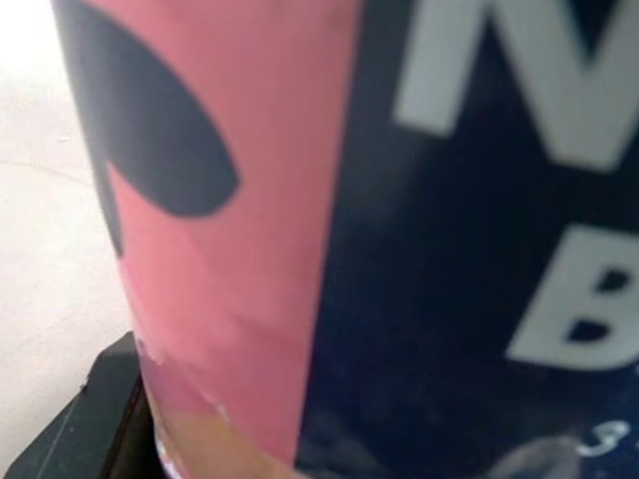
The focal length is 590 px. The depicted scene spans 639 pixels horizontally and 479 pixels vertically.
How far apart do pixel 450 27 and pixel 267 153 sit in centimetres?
1.4

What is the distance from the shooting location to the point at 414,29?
0.036 meters

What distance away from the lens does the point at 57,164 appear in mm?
142

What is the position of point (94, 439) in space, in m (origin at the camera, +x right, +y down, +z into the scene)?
(-0.024, 0.022, 0.062)

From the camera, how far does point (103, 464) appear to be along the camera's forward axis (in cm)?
5.9

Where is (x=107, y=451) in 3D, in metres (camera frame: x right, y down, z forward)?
(-0.022, 0.023, 0.061)

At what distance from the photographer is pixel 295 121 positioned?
0.131 ft

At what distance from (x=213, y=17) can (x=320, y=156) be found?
11 mm

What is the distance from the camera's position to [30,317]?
0.367ft

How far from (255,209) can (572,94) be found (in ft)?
0.074

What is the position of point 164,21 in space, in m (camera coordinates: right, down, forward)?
(-0.010, -0.015, 0.040)

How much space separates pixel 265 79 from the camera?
0.039 meters

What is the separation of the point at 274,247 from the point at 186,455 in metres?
0.027

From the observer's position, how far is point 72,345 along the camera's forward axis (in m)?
0.109

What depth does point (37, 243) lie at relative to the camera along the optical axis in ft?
0.408

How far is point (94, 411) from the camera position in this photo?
6.5cm
